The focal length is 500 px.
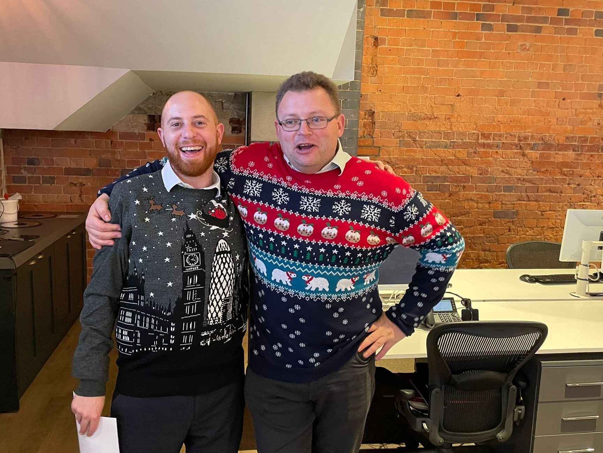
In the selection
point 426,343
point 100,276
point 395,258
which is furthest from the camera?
point 395,258

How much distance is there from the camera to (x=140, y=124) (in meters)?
4.19

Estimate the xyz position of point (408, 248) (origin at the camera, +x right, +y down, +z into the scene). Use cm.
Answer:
(54, 11, 253)

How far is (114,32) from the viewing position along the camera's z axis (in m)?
2.78

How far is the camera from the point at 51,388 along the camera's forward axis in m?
3.03

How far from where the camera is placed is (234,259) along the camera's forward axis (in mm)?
1495

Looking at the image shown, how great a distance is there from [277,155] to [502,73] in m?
3.59

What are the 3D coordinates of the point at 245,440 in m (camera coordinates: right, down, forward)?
(-0.29, 1.09, 2.56)

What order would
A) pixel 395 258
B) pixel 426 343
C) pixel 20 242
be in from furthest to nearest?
1. pixel 20 242
2. pixel 395 258
3. pixel 426 343

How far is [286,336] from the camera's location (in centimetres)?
150

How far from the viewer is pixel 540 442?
7.21 ft

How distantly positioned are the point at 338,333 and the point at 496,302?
1.56 meters

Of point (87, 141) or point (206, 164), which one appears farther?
point (87, 141)

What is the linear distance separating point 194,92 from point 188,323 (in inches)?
26.3

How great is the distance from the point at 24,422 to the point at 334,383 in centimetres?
202

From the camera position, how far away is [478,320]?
2281mm

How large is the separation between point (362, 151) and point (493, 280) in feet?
5.71

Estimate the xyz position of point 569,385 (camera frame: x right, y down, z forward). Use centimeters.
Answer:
(116, 69, 217)

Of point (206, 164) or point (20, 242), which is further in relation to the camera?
point (20, 242)

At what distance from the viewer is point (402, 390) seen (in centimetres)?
214

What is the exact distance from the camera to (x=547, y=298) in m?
2.83

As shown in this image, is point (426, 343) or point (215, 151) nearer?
point (215, 151)

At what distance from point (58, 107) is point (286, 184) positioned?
239 cm
